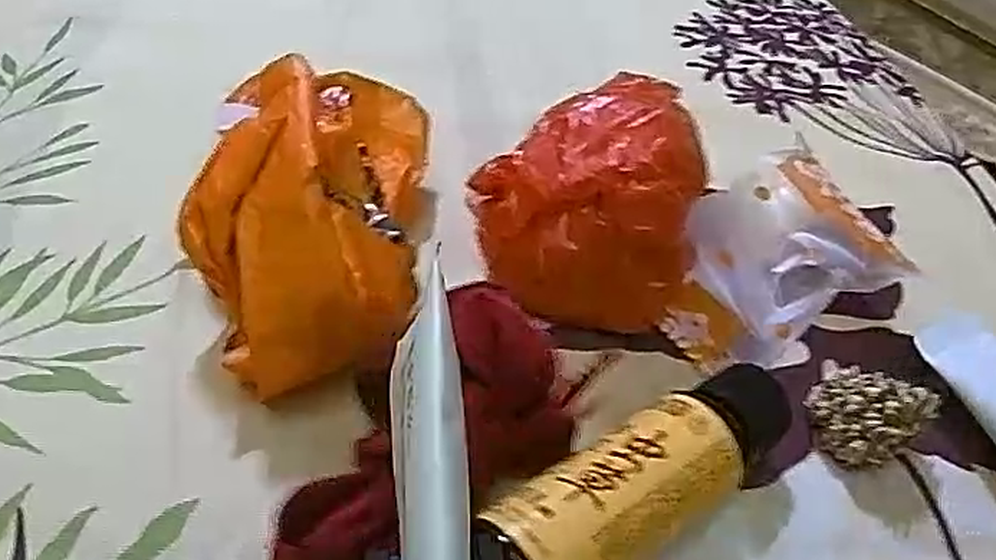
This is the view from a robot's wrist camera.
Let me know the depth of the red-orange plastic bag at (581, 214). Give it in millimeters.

178mm

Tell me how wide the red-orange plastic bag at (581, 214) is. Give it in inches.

1.8in

